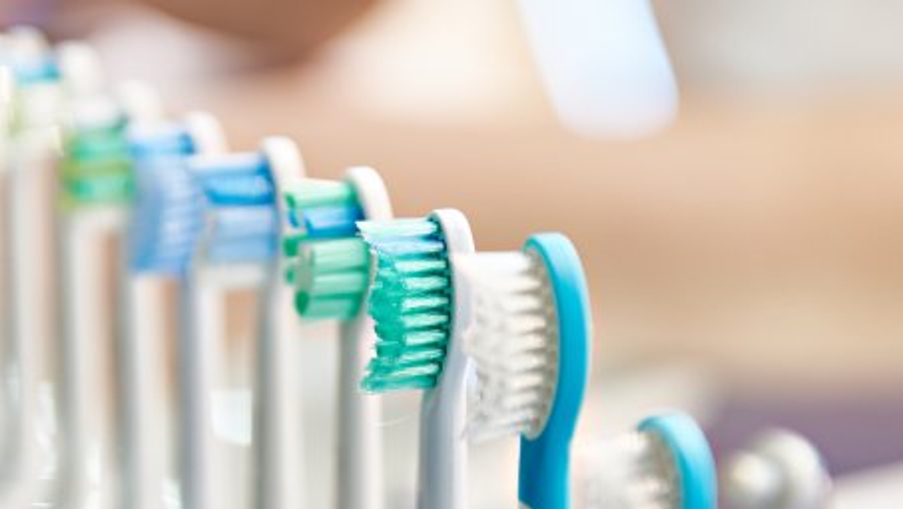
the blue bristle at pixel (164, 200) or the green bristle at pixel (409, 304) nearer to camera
The green bristle
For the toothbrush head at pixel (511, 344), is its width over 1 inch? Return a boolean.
False
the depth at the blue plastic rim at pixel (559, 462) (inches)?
11.9 inches
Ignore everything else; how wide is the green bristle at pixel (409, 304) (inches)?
0.4 inches
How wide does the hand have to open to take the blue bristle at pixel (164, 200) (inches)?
0.4 inches
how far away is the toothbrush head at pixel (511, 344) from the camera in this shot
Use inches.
11.6 inches
